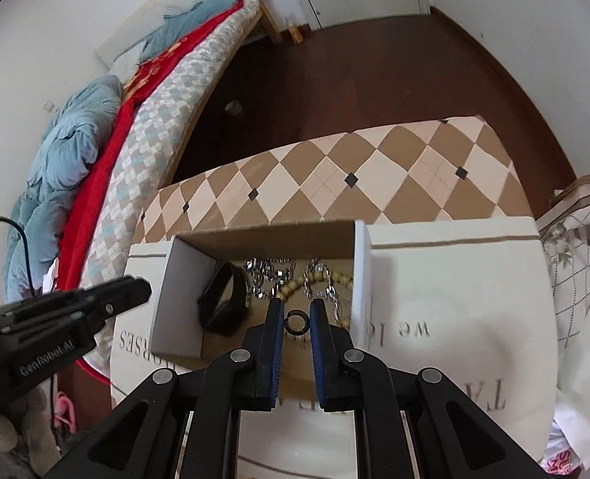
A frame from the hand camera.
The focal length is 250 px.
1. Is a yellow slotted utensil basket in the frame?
no
2. Check if the open cardboard box at pixel column 175, row 303 is closer to camera than point column 167, row 170.
yes
3. Hey, which is nearer the camera, point column 232, row 67 or point column 176, row 162?
point column 176, row 162
4. What's the camera depth reading for the black wristband? A rough figure will do.
9 inches
5. Who's farther from the camera here, point column 434, row 329 or point column 326, row 405?
point column 434, row 329
6. Locate the table cloth and estimate the distance from the camera (inches).
column 462, row 291, 7 inches
